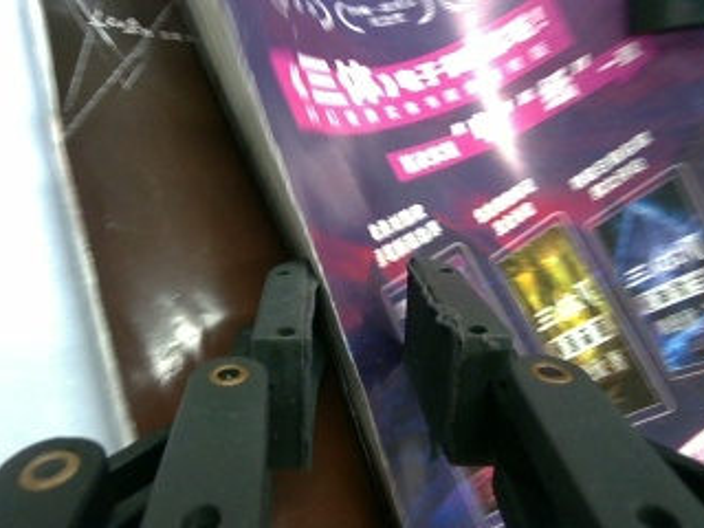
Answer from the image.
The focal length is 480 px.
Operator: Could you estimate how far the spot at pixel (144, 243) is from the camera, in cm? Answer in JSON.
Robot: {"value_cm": 10.4}
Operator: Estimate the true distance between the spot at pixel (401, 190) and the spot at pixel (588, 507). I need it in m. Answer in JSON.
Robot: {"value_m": 0.111}
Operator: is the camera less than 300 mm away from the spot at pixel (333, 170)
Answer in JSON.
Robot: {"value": true}
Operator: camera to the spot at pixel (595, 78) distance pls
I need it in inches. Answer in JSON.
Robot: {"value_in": 6.5}
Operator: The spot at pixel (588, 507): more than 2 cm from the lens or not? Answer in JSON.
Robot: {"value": true}
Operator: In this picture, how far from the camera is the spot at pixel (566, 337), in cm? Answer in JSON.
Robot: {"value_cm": 14.8}
